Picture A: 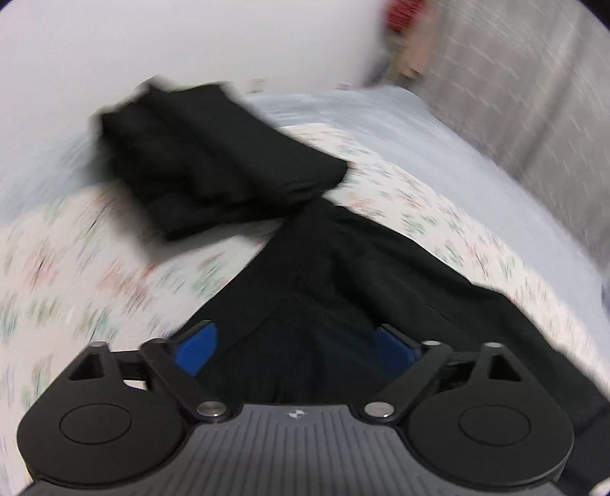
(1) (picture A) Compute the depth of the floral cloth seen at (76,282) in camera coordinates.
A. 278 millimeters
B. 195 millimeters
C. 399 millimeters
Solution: B.
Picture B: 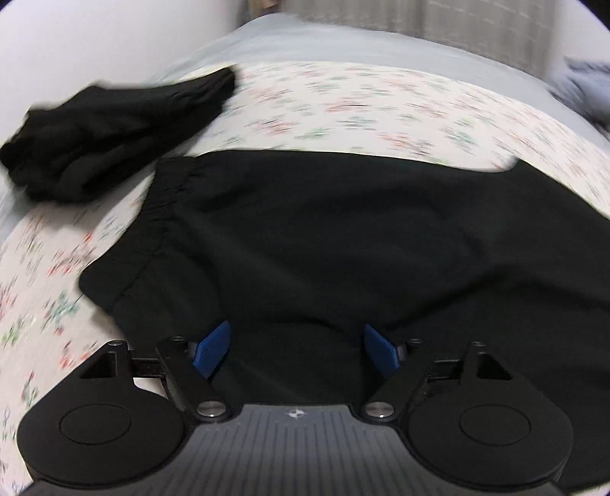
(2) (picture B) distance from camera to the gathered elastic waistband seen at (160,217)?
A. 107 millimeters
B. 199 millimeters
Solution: B.
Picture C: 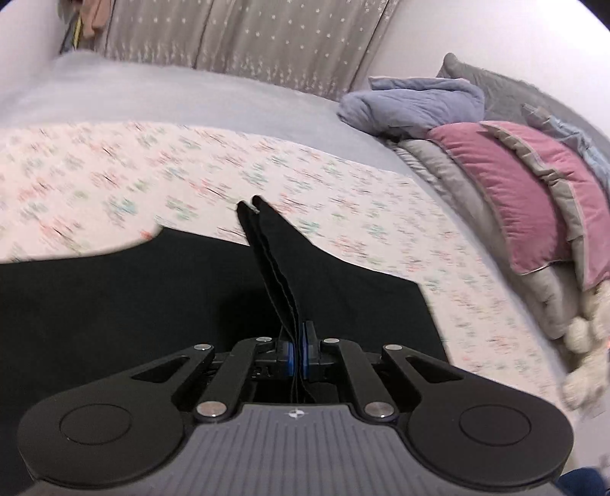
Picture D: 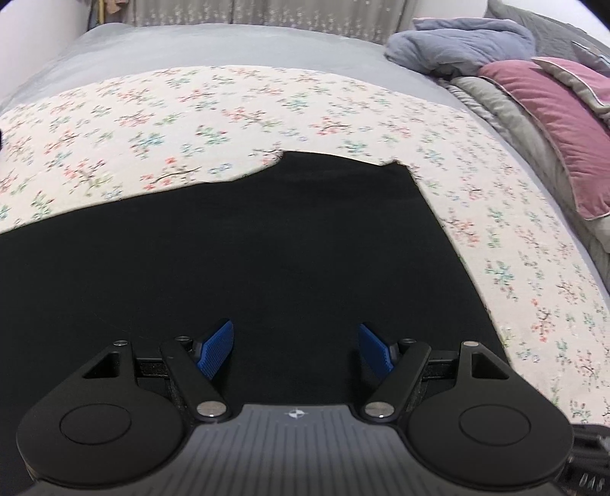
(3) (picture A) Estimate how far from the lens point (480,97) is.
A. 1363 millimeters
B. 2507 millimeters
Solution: A.
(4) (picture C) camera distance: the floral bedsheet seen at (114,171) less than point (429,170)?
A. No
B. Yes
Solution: B.
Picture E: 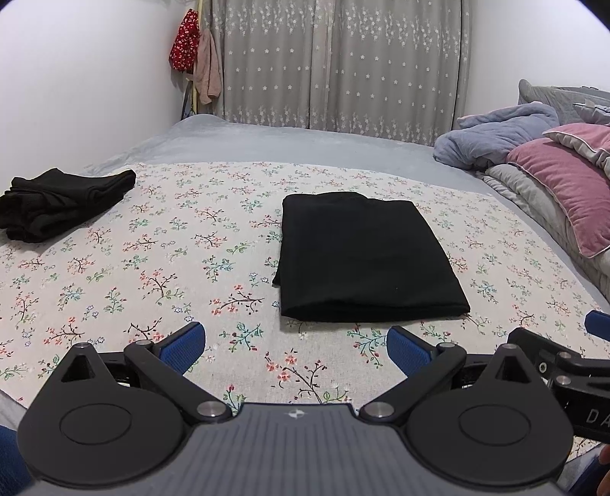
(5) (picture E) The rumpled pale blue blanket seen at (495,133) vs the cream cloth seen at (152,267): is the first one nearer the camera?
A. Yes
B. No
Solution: B.
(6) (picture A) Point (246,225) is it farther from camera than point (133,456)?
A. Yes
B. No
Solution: A.
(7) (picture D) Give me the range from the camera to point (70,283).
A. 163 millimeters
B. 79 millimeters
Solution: A.
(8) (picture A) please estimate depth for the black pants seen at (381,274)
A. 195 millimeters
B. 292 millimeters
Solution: B.
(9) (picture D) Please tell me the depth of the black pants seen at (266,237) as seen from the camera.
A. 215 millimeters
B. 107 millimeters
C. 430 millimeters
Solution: A.
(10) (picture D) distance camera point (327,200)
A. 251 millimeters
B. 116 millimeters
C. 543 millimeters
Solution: A.
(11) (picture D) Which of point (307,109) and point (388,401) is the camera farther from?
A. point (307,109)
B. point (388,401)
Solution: A.
